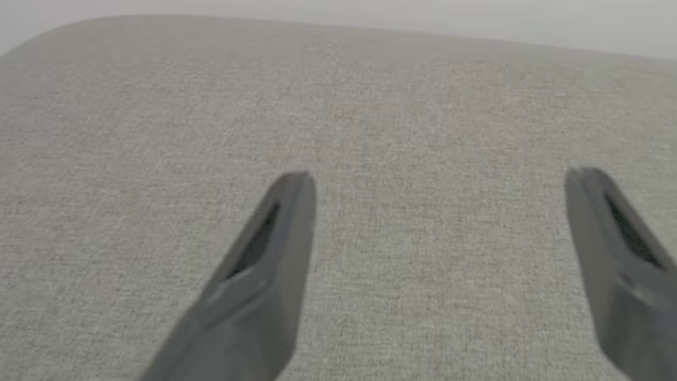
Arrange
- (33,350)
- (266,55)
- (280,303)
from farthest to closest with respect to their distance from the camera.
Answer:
1. (266,55)
2. (33,350)
3. (280,303)

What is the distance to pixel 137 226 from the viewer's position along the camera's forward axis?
1.030ft

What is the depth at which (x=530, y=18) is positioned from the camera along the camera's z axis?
64.6 cm

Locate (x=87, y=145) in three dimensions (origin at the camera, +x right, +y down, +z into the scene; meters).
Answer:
(-0.138, -0.027, 0.374)

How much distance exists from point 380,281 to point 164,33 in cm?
31.4

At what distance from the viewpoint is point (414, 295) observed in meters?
0.272

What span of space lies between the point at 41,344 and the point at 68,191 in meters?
0.097

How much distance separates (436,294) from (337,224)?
0.198 ft

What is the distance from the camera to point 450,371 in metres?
0.248

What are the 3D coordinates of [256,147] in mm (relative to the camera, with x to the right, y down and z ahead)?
(-45, -25, 359)

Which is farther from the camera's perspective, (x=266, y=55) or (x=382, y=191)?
(x=266, y=55)

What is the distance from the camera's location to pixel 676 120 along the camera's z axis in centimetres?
37.4

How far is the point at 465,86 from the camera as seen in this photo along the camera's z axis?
0.412 m

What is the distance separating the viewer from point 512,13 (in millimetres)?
645

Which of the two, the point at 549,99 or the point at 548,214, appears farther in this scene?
the point at 549,99

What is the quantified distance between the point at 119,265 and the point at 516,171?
19.5 cm

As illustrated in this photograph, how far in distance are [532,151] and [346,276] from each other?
13.5 centimetres

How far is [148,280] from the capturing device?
288 mm

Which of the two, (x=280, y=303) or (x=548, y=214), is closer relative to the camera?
(x=280, y=303)

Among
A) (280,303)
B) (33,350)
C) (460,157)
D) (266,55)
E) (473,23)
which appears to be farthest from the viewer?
(473,23)

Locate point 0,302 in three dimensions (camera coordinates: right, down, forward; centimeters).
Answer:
(-13.4, 4.3, 28.4)

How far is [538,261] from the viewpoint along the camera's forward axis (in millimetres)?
283

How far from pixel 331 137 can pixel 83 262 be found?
0.137 meters
